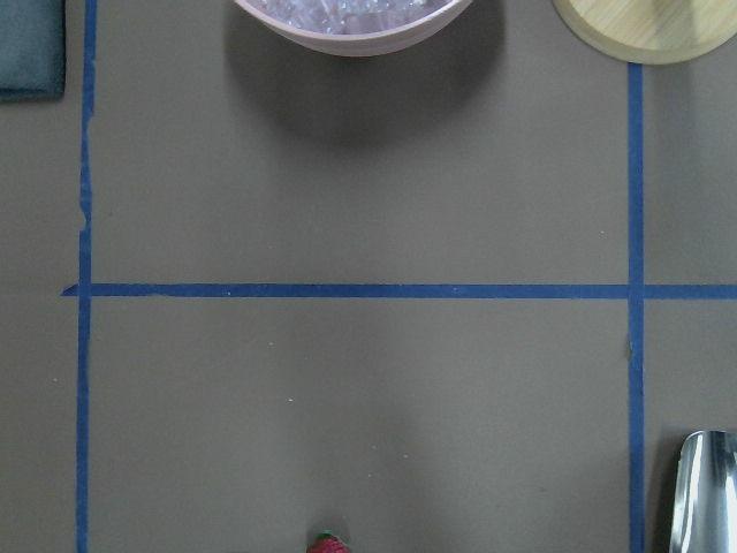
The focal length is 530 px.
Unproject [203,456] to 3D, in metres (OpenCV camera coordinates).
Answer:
(-0.123, 0.134, 0.391)

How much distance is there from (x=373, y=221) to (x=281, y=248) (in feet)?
0.229

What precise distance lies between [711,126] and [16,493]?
0.571 meters

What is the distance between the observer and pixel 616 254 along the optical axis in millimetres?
366

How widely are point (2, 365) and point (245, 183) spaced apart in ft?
0.771

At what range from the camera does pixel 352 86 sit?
385 millimetres

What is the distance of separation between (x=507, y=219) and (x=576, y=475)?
18.3cm

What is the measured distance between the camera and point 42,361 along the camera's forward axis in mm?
404

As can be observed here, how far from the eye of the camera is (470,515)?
37.3 cm

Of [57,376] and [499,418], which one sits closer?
[499,418]

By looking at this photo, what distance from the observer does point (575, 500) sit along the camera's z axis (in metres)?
0.366

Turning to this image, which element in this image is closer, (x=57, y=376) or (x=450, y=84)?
(x=450, y=84)

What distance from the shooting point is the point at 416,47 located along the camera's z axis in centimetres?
38.1

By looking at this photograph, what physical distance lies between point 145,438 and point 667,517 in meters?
0.373

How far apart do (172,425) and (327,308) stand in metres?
0.145

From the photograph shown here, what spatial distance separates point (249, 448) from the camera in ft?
1.275

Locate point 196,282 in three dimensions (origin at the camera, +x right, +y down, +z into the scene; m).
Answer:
(-0.128, 0.006, 0.394)

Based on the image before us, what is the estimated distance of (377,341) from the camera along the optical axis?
381 millimetres

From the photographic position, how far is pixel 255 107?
0.391m

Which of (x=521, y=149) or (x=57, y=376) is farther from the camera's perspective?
(x=57, y=376)

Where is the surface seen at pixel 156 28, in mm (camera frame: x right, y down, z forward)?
(-161, -185, 400)
